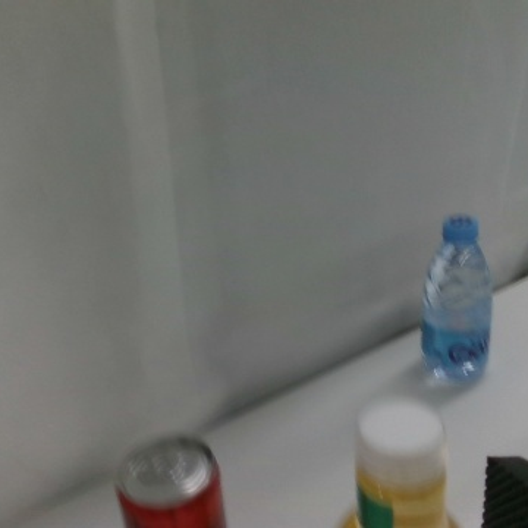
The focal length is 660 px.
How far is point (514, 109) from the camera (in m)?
0.698
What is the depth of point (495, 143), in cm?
69.9
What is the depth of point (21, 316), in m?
0.460
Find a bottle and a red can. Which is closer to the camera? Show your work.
Bottle: pixel (456, 288), depth ~ 59.0 cm
Red can: pixel (167, 475), depth ~ 37.1 cm
Depths: 37.1 < 59.0
Answer: red can
